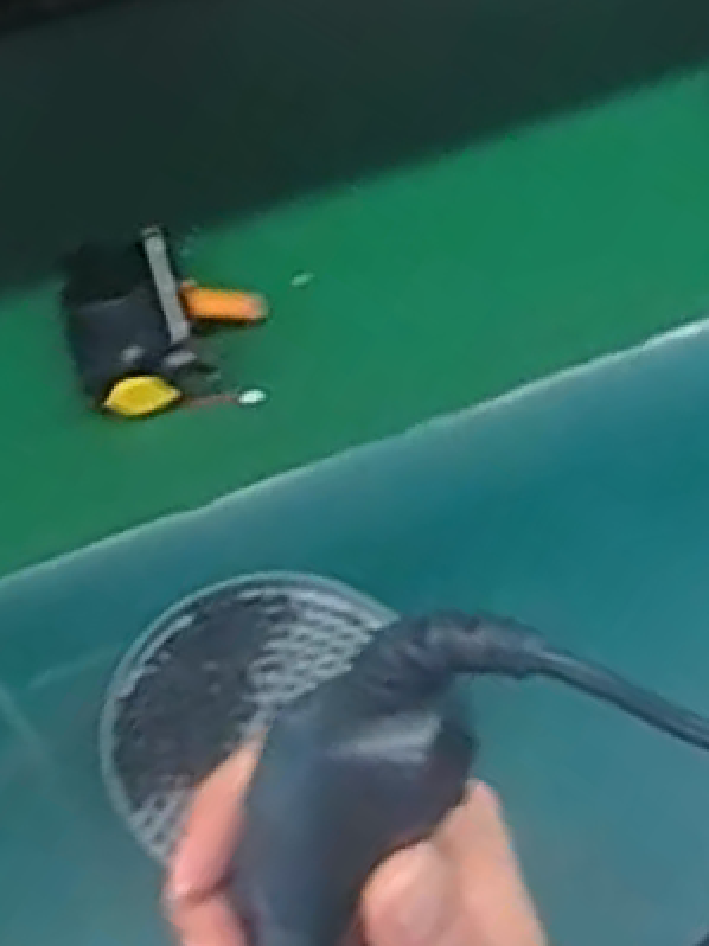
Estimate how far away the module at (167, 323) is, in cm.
60.6
